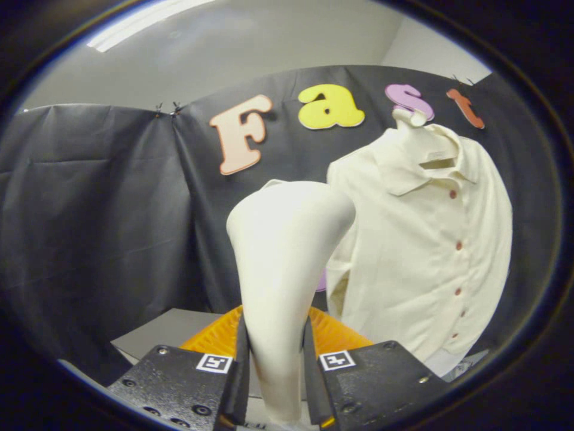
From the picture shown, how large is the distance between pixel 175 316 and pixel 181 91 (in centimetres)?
120.0

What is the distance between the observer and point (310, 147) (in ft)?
2.084

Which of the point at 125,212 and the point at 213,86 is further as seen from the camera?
the point at 213,86

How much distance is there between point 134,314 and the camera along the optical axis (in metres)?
0.446

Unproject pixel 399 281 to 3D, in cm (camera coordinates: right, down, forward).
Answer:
(18.3, 11.9, 26.1)

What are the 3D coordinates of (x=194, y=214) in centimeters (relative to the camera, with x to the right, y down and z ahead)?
(-36.3, -0.9, 70.7)

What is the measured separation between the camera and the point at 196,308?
636 mm

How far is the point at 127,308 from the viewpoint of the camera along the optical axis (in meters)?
0.434

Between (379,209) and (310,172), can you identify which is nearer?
(379,209)

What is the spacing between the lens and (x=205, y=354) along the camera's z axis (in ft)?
0.193

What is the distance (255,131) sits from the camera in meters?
0.661

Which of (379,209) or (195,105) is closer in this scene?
(379,209)

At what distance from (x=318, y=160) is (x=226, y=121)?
41.5 centimetres

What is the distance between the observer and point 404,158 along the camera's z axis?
271 millimetres

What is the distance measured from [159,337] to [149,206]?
0.525m

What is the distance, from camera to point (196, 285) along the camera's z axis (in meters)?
0.667

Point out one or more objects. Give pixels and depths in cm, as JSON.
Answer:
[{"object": "shirt", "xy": [428, 251], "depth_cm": 25.2}, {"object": "garment steamer", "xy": [285, 251], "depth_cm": 11.0}]

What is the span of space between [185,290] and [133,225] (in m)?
0.337
